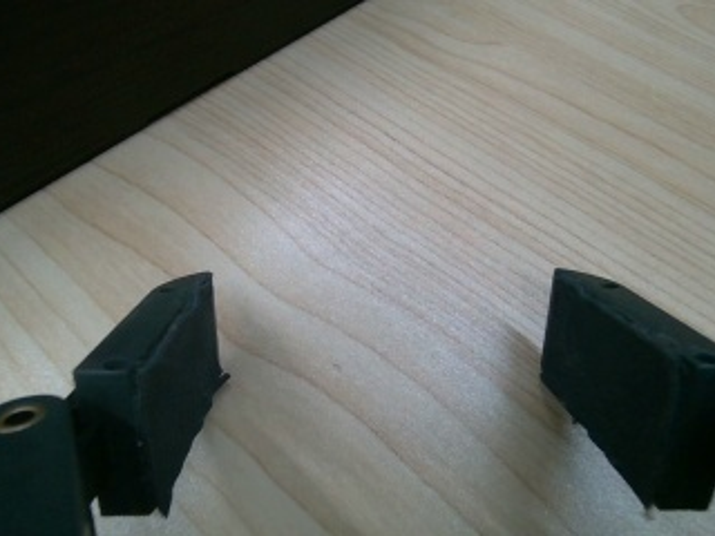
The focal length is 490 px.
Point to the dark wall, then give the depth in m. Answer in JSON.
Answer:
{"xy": [34, 101], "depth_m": 0.109}

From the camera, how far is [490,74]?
15.3 cm

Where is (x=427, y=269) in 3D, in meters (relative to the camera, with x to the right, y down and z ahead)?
(0.017, 0.000, 0.117)

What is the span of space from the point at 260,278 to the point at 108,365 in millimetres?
57

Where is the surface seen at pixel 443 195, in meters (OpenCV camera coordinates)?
(0.022, -0.019, 0.129)

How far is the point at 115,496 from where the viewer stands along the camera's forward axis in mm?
61

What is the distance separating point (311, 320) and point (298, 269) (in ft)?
0.05

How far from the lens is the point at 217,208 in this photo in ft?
0.41

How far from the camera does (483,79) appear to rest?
152 millimetres

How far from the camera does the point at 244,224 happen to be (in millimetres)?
122

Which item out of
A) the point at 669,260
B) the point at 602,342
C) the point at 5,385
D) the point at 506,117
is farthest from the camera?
the point at 506,117

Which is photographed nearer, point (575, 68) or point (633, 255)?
point (633, 255)

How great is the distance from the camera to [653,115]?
0.15 m

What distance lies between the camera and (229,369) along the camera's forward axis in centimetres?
10.3

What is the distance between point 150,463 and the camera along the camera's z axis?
0.06 meters

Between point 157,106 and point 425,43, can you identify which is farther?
point 425,43

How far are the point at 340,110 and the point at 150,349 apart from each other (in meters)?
0.10

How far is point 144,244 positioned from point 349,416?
0.07m
